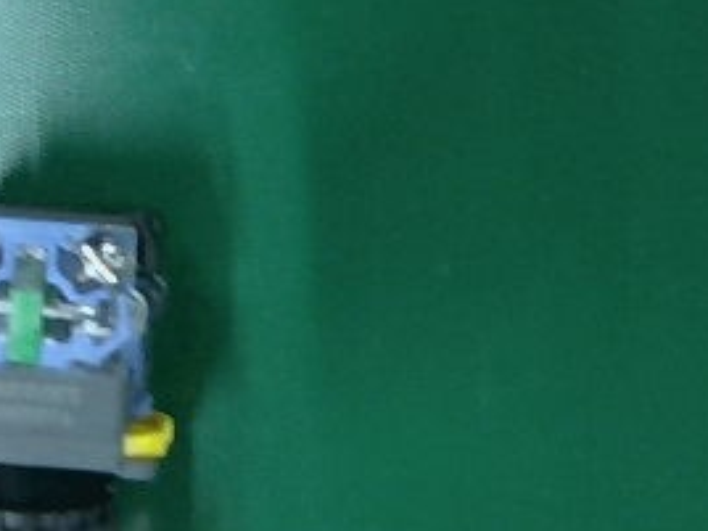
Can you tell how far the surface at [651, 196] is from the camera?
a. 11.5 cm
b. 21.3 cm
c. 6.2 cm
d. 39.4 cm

b

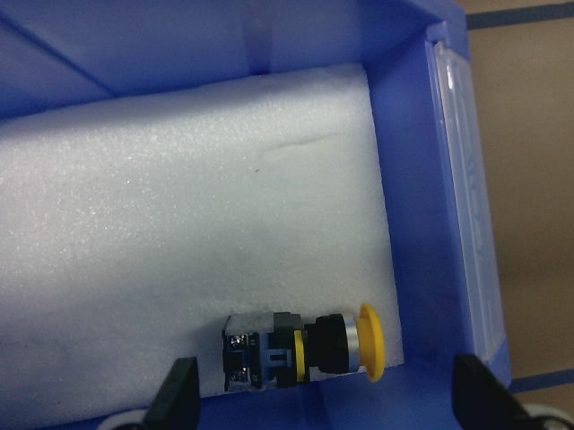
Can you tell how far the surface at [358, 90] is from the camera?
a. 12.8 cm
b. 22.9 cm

b

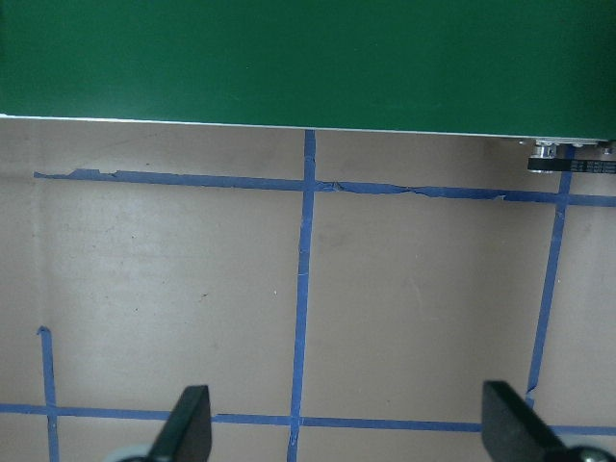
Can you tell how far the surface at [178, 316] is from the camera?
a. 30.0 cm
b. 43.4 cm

b

